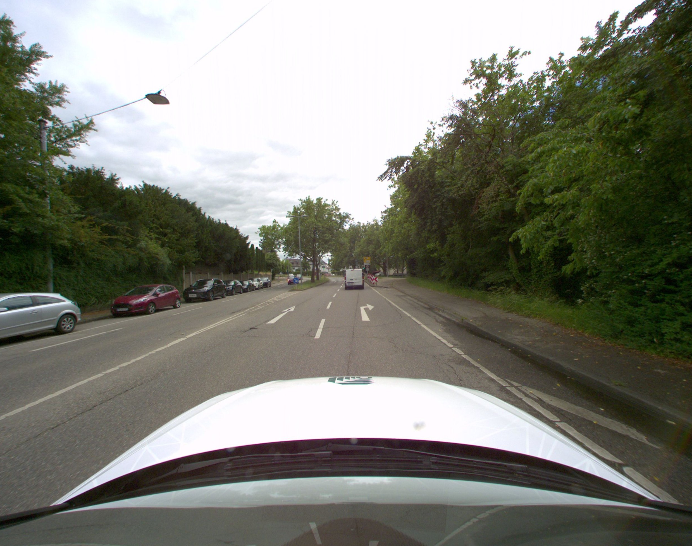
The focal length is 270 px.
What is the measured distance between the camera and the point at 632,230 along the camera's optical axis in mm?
5673

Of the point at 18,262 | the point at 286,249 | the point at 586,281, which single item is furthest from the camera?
the point at 286,249

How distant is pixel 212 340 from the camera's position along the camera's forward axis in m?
6.71

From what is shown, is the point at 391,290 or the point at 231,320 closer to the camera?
the point at 231,320

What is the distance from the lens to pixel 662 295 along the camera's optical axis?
476cm

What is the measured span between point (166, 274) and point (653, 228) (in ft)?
80.5

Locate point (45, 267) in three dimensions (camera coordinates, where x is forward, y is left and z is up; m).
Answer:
(11.29, 12.53, 0.22)

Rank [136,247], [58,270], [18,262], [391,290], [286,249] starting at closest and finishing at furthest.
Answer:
[18,262], [58,270], [136,247], [391,290], [286,249]

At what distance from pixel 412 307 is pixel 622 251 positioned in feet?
24.0

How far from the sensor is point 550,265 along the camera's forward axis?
379 inches

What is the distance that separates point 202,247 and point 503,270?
2582 cm

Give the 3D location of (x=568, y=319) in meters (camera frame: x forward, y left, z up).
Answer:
(6.85, -5.65, -1.17)

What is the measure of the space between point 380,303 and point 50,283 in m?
14.8

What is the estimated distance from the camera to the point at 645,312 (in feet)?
16.3

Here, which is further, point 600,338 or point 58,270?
point 58,270

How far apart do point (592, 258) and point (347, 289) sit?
18.7m

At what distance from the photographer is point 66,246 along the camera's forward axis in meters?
12.3

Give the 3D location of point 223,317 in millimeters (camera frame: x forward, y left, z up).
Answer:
(10499, 4758, -1713)

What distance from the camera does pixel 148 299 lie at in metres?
13.4

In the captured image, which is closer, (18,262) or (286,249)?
(18,262)

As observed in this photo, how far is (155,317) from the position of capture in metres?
11.8

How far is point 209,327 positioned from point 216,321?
1.44 meters

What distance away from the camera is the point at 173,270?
69.3 feet
